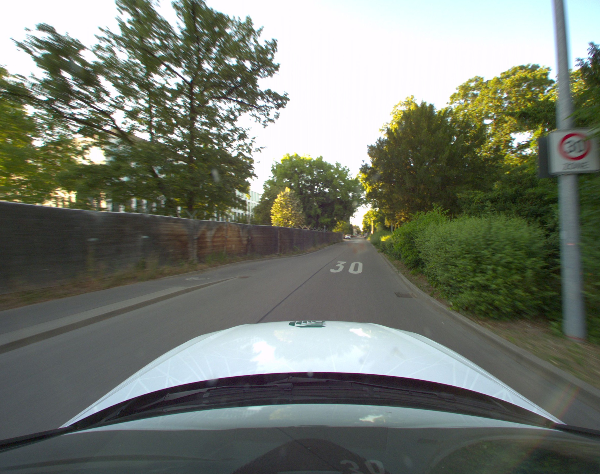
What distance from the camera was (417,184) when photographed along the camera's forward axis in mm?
14800

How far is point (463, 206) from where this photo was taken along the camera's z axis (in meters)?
11.2

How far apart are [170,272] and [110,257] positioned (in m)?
2.17

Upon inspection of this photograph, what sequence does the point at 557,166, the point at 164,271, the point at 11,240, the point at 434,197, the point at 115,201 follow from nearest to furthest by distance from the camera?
the point at 557,166 < the point at 11,240 < the point at 164,271 < the point at 115,201 < the point at 434,197

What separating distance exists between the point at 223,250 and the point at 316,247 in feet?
46.1

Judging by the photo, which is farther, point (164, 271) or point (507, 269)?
point (164, 271)

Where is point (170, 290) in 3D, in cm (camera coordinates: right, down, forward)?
(-377, 152, 631)

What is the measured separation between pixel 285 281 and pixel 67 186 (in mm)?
9318

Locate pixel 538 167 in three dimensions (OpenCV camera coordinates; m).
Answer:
(3.44, -0.98, 3.29)

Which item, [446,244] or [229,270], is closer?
[446,244]

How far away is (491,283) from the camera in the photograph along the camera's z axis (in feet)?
12.8

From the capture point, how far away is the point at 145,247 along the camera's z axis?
826 centimetres

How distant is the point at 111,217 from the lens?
7269mm

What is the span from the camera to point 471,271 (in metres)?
4.28

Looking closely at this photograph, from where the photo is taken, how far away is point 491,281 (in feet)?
12.7

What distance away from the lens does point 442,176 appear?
44.2 feet

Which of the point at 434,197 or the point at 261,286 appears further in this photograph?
the point at 434,197

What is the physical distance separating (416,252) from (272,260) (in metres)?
8.96

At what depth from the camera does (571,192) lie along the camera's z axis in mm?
3765

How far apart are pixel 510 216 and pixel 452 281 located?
2487 millimetres

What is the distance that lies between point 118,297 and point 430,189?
52.4 ft

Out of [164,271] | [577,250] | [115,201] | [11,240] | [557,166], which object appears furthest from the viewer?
[115,201]

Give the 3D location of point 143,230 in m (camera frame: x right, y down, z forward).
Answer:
(-5.88, -0.19, 8.22)
